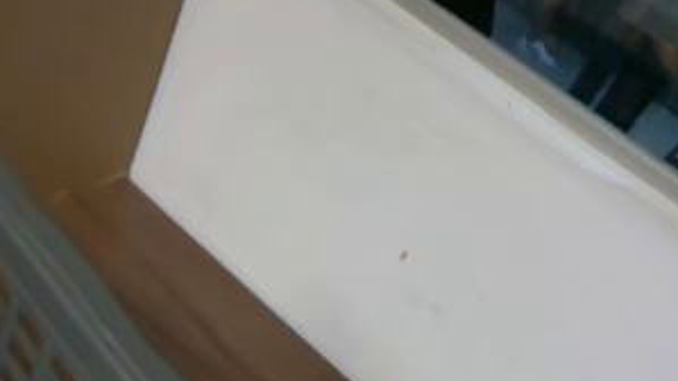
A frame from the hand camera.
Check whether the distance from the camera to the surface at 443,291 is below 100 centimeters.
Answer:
yes
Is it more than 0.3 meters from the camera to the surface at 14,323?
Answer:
yes
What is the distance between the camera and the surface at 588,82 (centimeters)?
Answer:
60.3 centimeters
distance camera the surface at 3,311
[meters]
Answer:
0.424 meters
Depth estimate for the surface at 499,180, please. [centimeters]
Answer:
64.4 centimeters
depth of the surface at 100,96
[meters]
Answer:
0.807 meters
